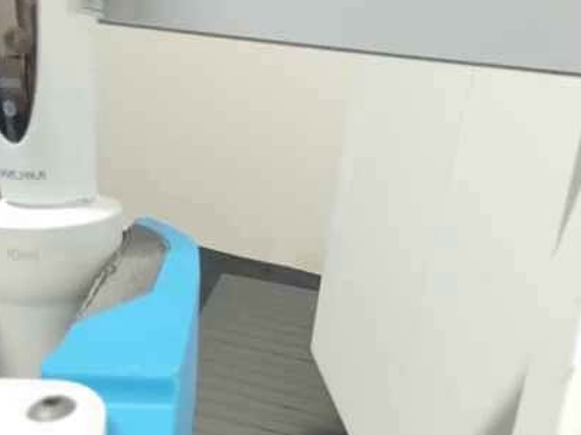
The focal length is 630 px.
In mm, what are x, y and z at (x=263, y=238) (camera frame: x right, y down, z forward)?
(-45, 34, 1028)

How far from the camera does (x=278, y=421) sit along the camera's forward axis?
0.500 meters

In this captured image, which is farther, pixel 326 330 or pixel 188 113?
pixel 188 113

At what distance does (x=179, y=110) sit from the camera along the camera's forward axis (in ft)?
3.253

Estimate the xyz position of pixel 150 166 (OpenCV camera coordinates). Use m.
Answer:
(-0.234, -0.086, 1.035)

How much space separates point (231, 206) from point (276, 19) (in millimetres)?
875

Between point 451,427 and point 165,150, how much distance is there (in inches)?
31.28

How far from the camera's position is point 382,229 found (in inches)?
15.39

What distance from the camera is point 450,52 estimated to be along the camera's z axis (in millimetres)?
151

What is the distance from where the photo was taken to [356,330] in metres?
0.433

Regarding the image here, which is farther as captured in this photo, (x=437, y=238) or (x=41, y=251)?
(x=437, y=238)

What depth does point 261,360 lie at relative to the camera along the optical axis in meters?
0.571

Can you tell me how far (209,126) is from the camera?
38.91 inches

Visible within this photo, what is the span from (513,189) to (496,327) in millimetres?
59

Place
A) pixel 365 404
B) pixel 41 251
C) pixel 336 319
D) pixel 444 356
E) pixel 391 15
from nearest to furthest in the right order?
pixel 41 251 → pixel 391 15 → pixel 444 356 → pixel 365 404 → pixel 336 319

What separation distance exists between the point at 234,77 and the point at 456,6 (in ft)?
2.730

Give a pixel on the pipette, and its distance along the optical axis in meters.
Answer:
[49, 123], 0.109 meters

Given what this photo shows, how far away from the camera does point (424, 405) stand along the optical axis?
1.095ft
